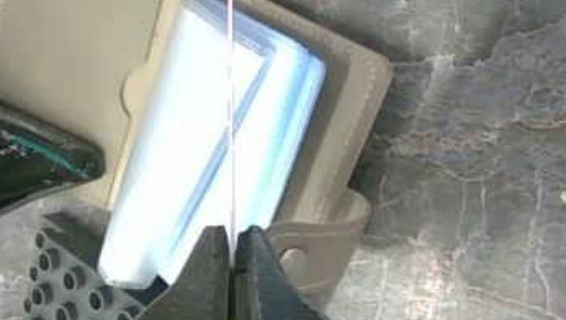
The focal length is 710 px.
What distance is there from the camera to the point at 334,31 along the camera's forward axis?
221 mm

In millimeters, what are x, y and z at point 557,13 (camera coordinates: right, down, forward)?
(70, -37, 185)

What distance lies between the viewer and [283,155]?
0.688ft

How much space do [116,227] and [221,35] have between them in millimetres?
75

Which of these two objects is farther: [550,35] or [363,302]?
[363,302]

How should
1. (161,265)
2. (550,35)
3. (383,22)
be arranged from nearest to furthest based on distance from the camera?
(550,35)
(383,22)
(161,265)

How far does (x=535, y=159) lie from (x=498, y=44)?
32 millimetres

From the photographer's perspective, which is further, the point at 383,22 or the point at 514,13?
the point at 383,22

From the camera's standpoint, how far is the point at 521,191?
0.636 feet

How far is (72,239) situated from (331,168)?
0.128 metres

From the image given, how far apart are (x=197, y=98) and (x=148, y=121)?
24mm

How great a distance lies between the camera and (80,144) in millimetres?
264

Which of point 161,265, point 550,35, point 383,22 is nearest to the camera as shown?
point 550,35

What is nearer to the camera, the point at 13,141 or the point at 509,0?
the point at 509,0

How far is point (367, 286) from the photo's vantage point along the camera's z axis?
222mm

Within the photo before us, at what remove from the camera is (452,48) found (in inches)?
7.90

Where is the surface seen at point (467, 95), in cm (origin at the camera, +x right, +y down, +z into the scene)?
(5.1, -1.8, 19.9)

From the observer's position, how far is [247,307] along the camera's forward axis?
0.327ft

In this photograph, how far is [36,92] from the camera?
10.03 inches

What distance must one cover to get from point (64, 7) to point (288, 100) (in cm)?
9.8

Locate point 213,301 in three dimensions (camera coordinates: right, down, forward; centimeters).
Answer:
(-1.0, 2.0, 10.0)

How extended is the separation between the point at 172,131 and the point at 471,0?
9.7cm

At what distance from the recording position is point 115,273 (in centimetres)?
23.8
